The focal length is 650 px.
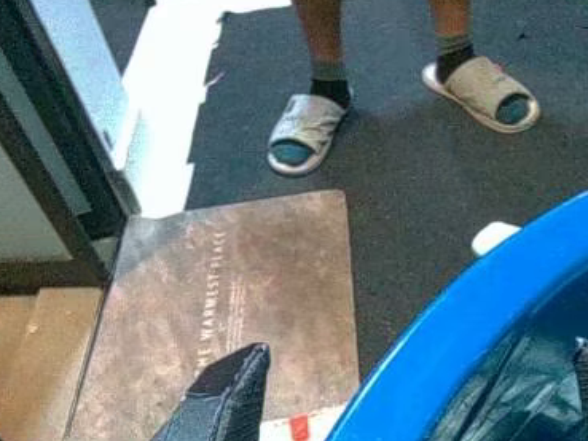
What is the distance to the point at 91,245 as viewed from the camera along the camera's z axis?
3.273ft

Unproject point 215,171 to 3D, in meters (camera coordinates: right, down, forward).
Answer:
(-0.136, -0.084, 1.172)

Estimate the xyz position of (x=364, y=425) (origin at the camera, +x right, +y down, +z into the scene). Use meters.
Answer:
(0.012, 0.036, 0.110)

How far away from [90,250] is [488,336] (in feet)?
3.085

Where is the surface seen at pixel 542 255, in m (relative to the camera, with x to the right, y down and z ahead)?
(0.053, 0.008, 0.136)

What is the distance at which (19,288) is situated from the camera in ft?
3.473

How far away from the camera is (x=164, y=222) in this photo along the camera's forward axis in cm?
109.0

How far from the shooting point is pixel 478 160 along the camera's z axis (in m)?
1.059

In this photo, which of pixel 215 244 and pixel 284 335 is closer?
pixel 284 335

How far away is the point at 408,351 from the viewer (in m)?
0.123

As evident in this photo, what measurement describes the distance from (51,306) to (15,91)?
0.317 m

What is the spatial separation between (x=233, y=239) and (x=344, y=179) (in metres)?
0.212

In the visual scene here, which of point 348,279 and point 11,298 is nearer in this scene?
point 348,279

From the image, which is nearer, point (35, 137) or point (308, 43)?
point (35, 137)

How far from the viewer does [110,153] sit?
1.086 metres

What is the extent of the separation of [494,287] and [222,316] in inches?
31.33

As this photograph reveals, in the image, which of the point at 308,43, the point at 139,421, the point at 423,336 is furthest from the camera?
the point at 308,43

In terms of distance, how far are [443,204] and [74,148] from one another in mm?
563

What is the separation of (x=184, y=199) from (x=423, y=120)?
44.4 centimetres

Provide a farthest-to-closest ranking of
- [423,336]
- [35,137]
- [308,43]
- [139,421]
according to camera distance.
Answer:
[308,43] → [35,137] → [139,421] → [423,336]

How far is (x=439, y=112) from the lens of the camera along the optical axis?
3.885ft

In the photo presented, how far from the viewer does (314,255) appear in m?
0.958

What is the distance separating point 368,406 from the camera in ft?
0.372
